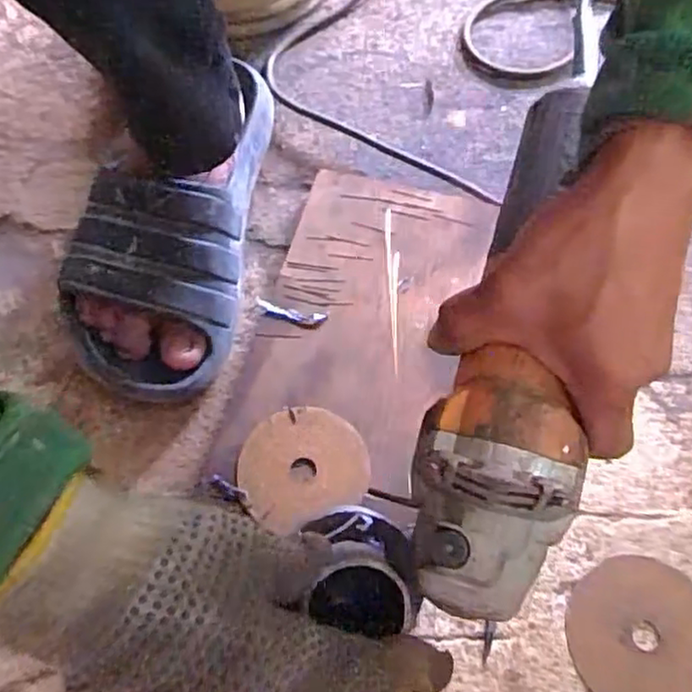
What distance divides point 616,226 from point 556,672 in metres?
0.257

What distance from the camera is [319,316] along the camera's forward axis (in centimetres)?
45.2

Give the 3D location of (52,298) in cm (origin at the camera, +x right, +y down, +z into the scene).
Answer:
(-21.1, -3.4, 48.2)

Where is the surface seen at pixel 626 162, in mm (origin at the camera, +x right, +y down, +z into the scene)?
(108, -71, 257)

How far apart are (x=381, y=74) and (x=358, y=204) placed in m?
0.147

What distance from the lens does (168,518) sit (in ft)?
0.805

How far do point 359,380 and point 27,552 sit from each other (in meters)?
0.251

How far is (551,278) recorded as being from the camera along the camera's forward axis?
27.1 centimetres

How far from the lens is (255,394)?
43.1 cm

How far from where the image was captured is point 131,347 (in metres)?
0.435

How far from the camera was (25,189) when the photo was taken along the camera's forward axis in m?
0.517

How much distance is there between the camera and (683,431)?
1.429 feet

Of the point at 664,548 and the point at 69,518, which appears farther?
the point at 664,548

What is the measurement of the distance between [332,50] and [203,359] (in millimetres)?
312

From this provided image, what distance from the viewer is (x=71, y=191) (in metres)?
0.523

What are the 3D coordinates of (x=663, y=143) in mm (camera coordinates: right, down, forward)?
(119, -76, 251)

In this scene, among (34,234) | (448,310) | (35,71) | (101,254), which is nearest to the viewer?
(448,310)

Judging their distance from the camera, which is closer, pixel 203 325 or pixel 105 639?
pixel 105 639

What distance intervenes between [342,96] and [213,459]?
32.0cm

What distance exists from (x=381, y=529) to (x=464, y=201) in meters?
0.249

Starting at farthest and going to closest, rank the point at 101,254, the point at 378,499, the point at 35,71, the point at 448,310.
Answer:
the point at 35,71
the point at 101,254
the point at 378,499
the point at 448,310

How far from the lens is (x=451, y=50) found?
0.571 metres

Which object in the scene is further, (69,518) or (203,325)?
(203,325)
